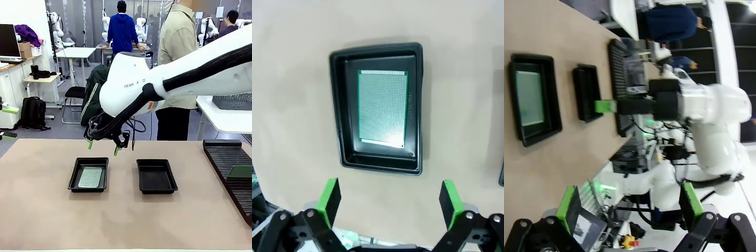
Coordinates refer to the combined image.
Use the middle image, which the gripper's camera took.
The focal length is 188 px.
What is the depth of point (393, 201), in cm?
34.1
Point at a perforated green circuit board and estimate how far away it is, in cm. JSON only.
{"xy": [382, 105], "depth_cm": 29.2}
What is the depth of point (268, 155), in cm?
41.4
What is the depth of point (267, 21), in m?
0.307
